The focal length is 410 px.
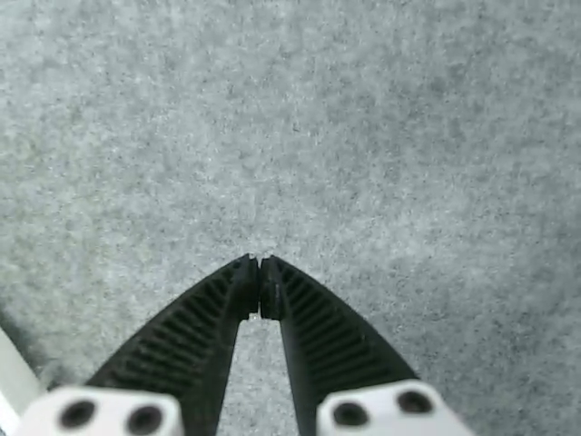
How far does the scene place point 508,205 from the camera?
162 millimetres

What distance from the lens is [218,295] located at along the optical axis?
0.360 ft

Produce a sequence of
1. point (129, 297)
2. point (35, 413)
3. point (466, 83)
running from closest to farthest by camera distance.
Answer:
point (35, 413) → point (466, 83) → point (129, 297)

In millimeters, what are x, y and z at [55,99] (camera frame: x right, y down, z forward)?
(-88, -44, 159)

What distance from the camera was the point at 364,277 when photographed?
6.77 inches

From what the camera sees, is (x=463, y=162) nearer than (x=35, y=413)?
No

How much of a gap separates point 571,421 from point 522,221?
0.10 metres

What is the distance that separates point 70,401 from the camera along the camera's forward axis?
74 millimetres

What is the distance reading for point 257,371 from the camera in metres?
0.18

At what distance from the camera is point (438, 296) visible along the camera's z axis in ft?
0.57

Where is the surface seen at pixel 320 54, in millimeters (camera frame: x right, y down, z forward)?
(13, -58, 150)

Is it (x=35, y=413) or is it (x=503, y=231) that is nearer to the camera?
(x=35, y=413)

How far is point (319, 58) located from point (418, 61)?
0.04 metres

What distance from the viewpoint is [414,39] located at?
0.15m

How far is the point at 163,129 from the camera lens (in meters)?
0.16

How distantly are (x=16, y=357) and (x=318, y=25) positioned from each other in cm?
19.1

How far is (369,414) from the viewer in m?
0.07

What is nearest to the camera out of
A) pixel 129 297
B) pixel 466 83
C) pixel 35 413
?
pixel 35 413

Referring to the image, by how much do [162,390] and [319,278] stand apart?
0.10 meters

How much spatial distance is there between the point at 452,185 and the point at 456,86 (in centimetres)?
3.7

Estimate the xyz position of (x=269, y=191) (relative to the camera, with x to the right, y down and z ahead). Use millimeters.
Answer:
(-6, -9, 164)

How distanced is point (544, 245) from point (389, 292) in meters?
0.06

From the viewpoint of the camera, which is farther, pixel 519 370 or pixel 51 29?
pixel 519 370
